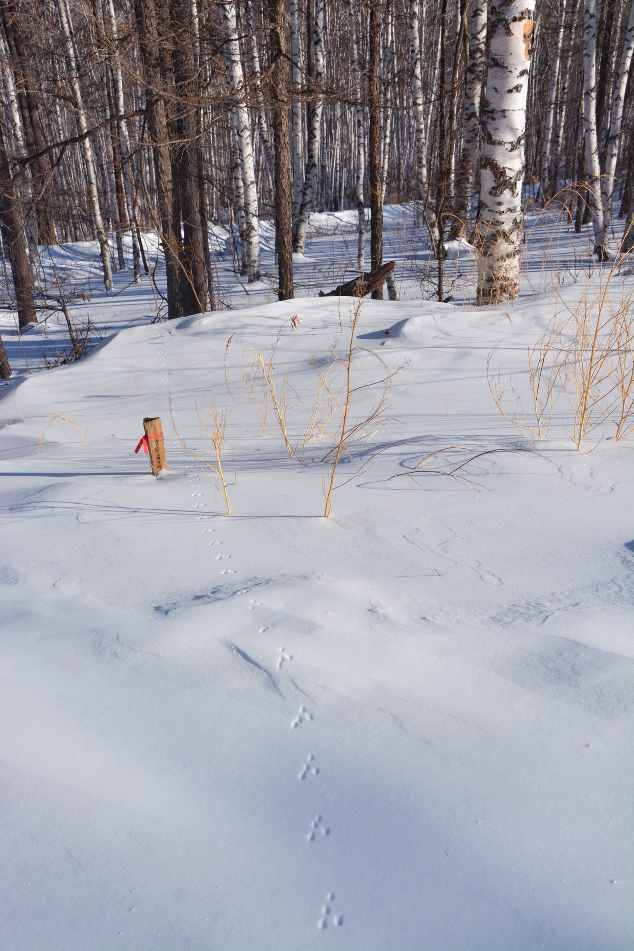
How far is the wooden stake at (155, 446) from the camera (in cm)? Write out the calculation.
Edge pixels: (147, 417), (156, 475)
Physical size ~ 25.8 cm
Apparent size = sqrt((156 - 147)**2 + (475 - 417)**2) = 59 px
Focal length ~ 590 px
Depth = focal length * physical size / apparent size = 590 * 25.8 / 59 = 258.0 cm
